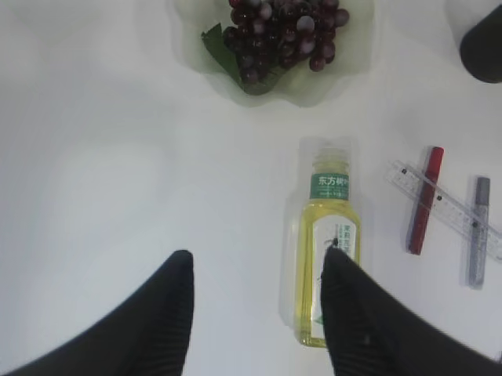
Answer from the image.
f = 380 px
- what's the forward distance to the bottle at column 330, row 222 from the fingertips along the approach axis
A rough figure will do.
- Approximately 0.24 metres
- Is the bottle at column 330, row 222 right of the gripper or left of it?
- Right
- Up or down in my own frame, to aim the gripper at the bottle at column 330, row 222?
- Down
